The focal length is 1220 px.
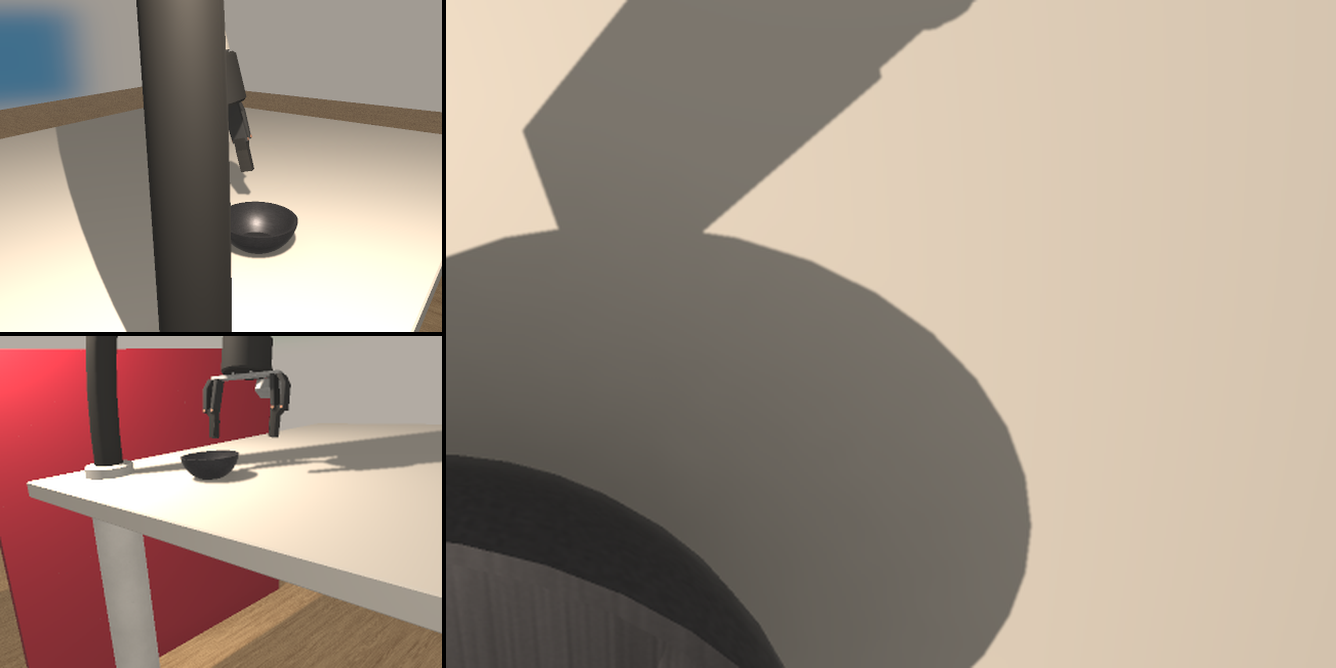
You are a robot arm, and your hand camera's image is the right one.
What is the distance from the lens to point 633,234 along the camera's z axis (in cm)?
14.0

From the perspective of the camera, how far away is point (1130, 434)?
16.0 centimetres

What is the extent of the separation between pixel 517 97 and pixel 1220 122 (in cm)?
7.6

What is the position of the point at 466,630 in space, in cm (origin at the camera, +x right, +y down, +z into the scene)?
(-6.1, 4.2, 17.1)

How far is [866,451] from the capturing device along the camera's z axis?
16.0cm

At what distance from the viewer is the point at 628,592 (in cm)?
12.2

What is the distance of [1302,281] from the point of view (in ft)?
0.483

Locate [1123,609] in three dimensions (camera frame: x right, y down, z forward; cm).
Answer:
(3.4, 4.0, 17.9)

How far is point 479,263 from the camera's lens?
0.464 ft

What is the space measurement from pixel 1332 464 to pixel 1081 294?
45 mm

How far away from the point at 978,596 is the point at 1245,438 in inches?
1.74

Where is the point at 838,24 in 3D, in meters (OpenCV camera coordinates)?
(-0.005, -0.032, 0.127)

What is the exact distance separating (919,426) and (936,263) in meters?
0.025

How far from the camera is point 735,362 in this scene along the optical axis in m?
0.151

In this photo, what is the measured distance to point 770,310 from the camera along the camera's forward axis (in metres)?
0.147

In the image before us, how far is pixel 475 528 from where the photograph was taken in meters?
0.120
